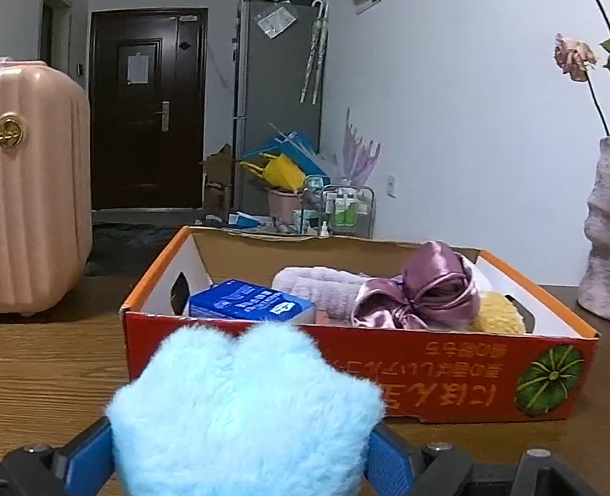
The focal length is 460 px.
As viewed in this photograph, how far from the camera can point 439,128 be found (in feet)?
4.911

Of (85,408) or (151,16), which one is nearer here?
(85,408)

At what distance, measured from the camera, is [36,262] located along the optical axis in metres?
0.349

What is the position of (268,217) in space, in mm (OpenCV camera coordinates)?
(-223, -191, 2844)

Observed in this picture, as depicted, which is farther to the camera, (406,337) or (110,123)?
(110,123)

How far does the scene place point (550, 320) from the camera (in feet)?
1.114

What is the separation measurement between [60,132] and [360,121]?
2.037 m

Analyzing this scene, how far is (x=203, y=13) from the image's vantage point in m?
4.116

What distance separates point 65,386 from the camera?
0.279 meters

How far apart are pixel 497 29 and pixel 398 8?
0.738 metres

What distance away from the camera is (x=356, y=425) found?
0.408 feet

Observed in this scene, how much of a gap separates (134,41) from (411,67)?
343.3cm

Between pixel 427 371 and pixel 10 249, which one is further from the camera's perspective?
pixel 10 249

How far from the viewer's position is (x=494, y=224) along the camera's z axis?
119.0 centimetres

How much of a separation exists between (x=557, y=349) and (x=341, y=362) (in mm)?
152

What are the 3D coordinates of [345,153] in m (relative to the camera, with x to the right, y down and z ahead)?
(0.228, -0.518, 2.463)

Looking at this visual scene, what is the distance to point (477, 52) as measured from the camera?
1.231 meters
